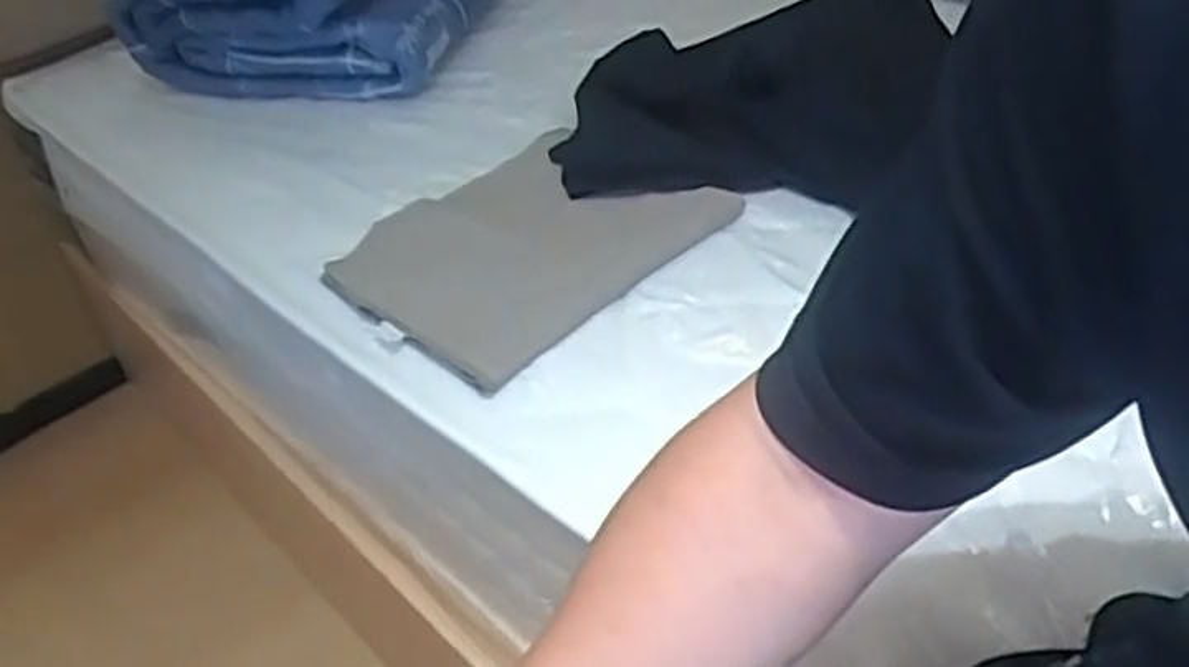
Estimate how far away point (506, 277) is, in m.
0.869
